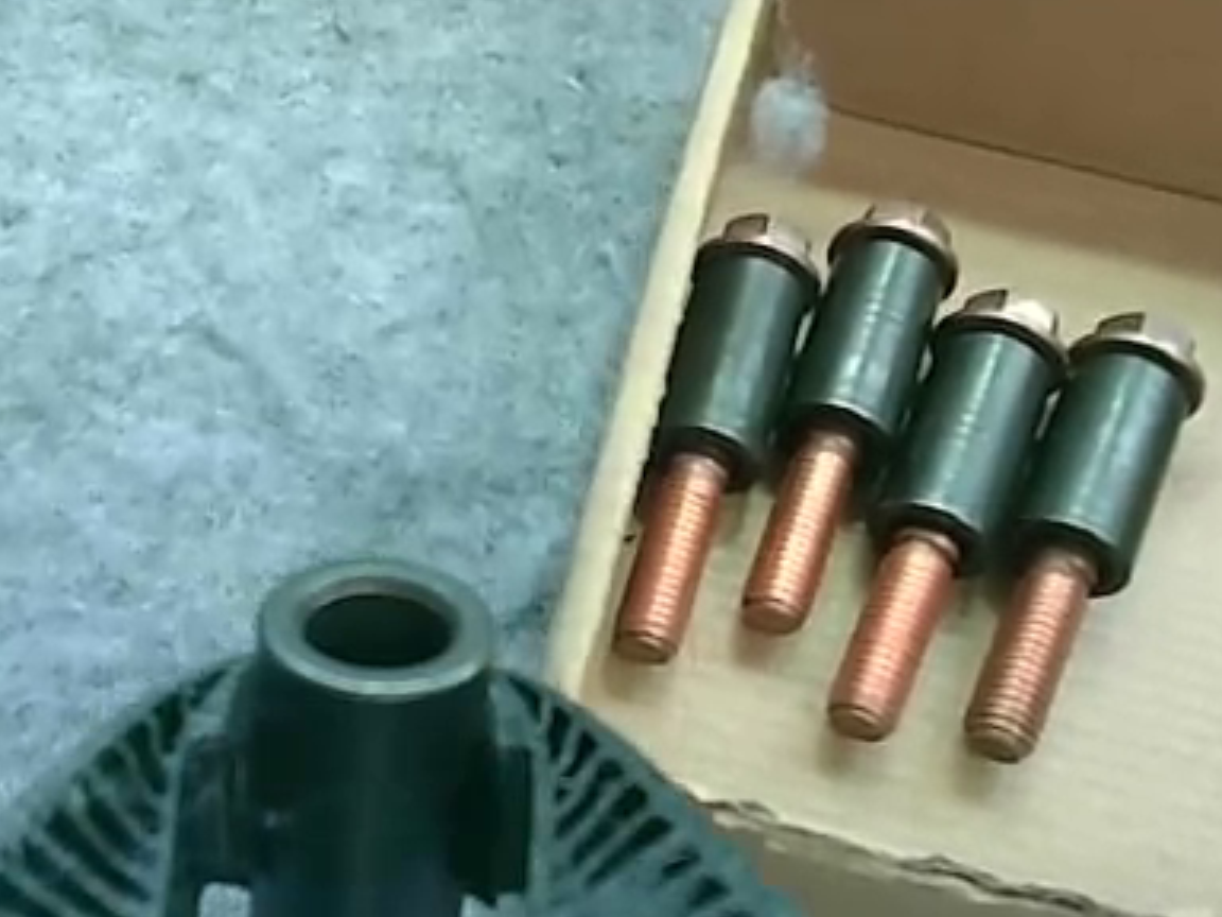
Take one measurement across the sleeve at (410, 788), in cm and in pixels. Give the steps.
Physical size: about 2.1 cm
Edges: (241, 806), (504, 778)
Apparent size = sqrt((504 - 241)^2 + (806 - 778)^2) = 264 px
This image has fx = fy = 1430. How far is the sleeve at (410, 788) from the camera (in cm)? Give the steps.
Depth = focal length * physical size / apparent size = 1430 * 2.1 / 264 = 11.4 cm
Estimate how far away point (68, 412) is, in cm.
22.2
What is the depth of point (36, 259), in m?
0.238
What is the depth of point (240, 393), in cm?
22.6
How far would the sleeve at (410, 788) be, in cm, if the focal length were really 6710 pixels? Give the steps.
Depth = focal length * physical size / apparent size = 6710 * 2.1 / 264 = 53.4 cm
